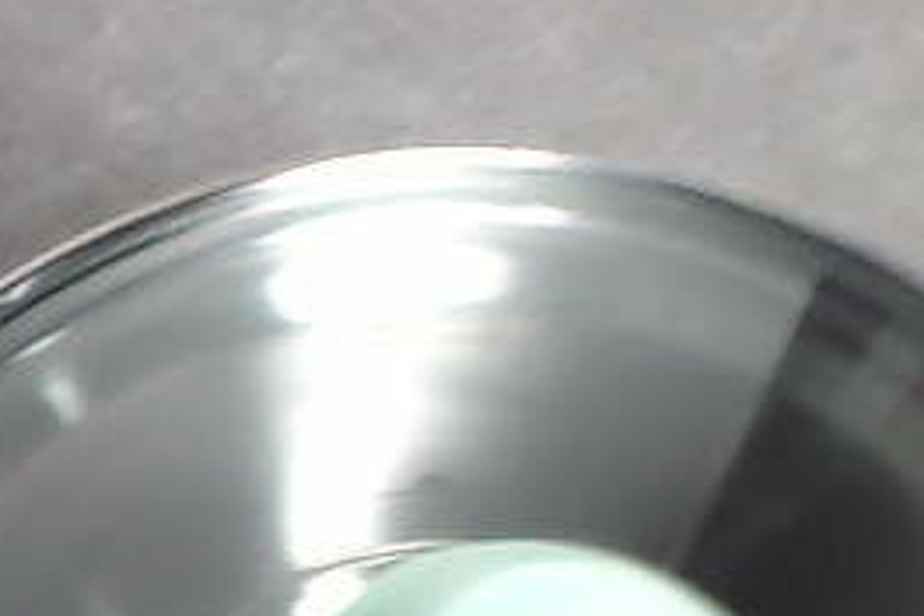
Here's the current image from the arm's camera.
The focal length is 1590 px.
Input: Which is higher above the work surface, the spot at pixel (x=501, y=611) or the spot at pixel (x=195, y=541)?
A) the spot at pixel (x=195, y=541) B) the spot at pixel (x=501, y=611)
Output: B
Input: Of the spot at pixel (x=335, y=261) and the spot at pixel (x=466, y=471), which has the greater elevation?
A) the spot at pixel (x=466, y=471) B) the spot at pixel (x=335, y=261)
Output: B
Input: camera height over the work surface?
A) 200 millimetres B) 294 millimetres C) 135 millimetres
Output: B
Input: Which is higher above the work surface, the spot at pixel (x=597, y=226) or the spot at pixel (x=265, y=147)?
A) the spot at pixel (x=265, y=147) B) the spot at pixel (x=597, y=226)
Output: B
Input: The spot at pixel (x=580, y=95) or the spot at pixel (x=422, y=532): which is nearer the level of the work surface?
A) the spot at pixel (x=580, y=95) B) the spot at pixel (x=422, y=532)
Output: A
